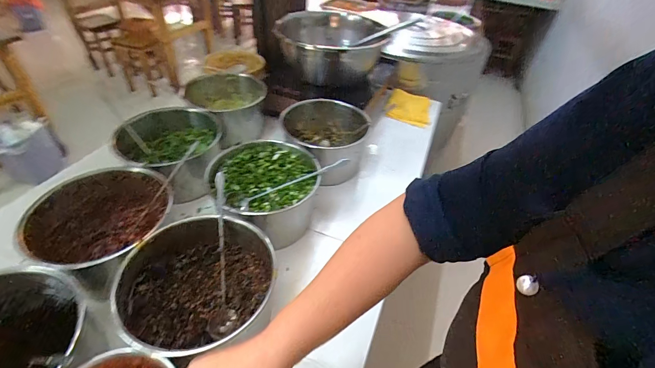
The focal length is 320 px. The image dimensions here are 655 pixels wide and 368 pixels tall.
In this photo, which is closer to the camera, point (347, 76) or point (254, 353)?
point (254, 353)

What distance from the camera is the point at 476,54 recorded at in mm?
1358

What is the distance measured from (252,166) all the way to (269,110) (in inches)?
12.87

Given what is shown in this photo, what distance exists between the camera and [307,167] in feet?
2.286

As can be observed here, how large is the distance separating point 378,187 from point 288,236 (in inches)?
10.90

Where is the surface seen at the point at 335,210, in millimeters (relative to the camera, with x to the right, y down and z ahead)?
(19, 64, 767)

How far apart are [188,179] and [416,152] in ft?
2.018

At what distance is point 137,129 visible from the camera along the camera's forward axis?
2.481ft

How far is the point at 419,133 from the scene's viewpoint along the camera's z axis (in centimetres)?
100.7

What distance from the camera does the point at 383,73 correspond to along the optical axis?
3.700ft

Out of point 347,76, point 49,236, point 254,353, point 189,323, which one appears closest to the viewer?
point 254,353

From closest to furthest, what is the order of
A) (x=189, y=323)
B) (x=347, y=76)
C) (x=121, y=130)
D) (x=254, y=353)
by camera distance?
(x=254, y=353) < (x=189, y=323) < (x=121, y=130) < (x=347, y=76)

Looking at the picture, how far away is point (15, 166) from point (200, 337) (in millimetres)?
1912

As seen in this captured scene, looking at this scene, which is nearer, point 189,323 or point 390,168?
point 189,323

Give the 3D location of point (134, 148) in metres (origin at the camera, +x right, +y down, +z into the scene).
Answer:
(-0.430, -0.080, 0.712)

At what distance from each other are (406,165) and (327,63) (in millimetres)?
382

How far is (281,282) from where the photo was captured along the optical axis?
0.593m

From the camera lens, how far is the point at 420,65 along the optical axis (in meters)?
1.215

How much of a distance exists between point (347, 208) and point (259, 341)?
499mm

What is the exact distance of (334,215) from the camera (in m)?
0.767

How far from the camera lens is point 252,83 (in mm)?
931

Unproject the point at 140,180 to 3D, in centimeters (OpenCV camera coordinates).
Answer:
(-36.0, -0.6, 61.5)
